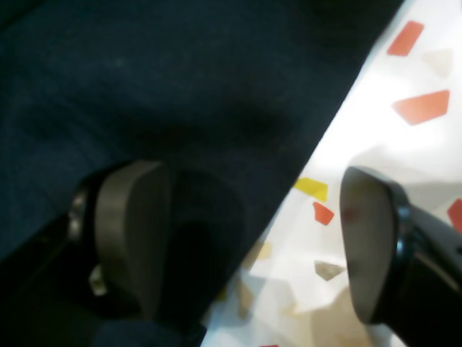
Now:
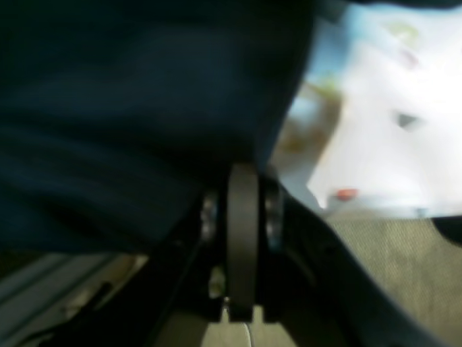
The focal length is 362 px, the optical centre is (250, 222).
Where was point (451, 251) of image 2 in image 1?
out of view
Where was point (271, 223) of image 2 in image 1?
on the gripper
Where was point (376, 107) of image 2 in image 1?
[297, 256]
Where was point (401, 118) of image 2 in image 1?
[328, 267]
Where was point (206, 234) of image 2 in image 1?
on the gripper
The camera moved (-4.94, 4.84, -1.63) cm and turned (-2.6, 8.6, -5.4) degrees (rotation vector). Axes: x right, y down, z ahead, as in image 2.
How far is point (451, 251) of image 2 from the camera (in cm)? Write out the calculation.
In image 1: out of view, so can't triangulate
Depth by eye ≈ 88.4 cm
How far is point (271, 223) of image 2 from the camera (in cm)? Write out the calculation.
In image 1: it moves with the camera, so can't triangulate
Depth by eye ≈ 9.2 cm
